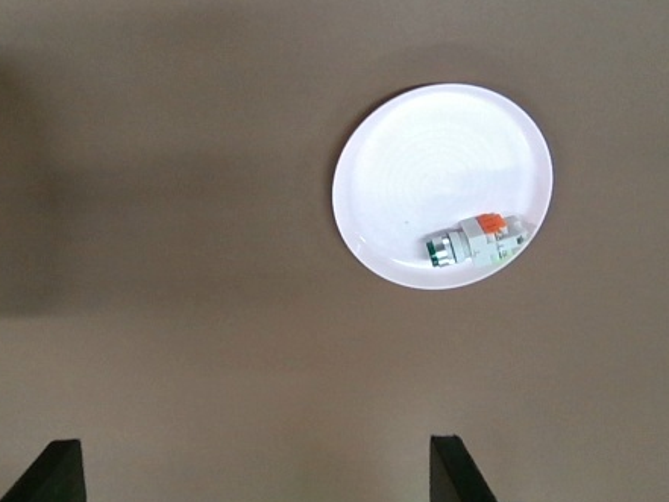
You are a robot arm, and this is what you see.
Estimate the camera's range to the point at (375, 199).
Approximately 518 millimetres.
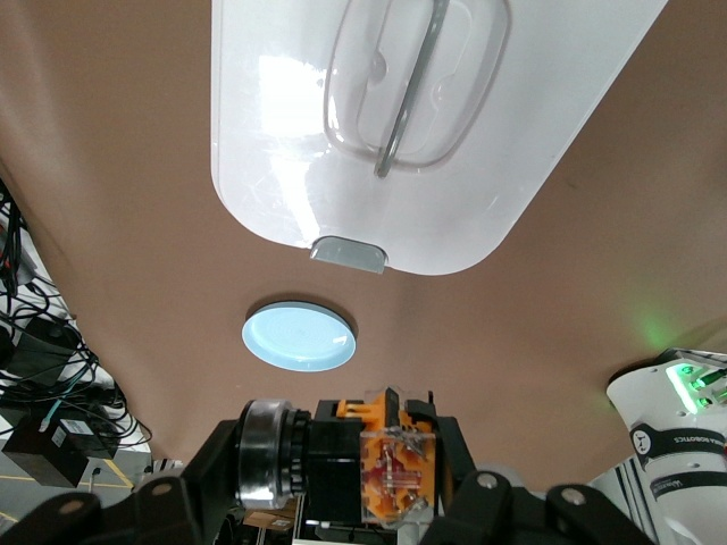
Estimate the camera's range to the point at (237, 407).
Approximately 952 millimetres.
